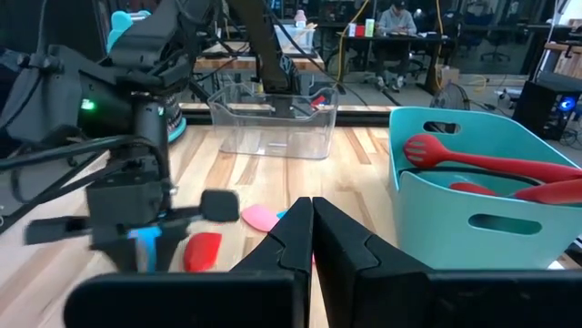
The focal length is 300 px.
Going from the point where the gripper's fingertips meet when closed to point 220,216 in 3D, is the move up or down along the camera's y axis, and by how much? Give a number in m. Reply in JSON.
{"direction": "down", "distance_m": 0.033}

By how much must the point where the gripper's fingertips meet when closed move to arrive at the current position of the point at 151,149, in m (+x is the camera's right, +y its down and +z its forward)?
(-0.134, -0.030, 0.155)

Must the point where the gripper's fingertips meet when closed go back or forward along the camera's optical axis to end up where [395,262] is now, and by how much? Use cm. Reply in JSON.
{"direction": "back", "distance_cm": 4.8}

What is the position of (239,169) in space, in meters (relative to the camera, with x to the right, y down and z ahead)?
(-0.091, 0.012, 0.540)

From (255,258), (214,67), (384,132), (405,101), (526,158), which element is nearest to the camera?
(255,258)

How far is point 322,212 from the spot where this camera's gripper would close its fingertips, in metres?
0.019

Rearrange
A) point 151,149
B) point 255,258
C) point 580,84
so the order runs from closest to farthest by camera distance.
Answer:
point 255,258 → point 151,149 → point 580,84

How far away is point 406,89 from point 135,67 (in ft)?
14.555

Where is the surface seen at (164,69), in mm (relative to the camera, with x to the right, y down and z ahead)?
(-119, -88, 280)

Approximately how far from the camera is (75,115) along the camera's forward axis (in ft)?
0.711

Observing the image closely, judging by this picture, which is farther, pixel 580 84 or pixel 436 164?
pixel 580 84

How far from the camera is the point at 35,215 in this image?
0.412 m

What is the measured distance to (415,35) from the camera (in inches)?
144.63

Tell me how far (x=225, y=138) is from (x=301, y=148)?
0.152m

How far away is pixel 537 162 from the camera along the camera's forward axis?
0.335 meters

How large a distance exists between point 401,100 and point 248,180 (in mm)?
3618

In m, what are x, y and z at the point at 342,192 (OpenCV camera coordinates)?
(0.086, 0.049, 0.481)

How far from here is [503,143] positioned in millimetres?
466

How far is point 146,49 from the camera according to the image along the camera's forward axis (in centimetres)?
27.0

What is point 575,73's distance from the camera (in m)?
2.876

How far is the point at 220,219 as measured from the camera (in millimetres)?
280

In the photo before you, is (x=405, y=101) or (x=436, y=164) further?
(x=405, y=101)

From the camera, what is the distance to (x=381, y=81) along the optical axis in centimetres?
401.6

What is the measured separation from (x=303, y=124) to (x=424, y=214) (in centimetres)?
28.0

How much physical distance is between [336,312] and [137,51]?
281mm

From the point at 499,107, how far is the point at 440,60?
106.4cm

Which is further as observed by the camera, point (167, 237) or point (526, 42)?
point (526, 42)
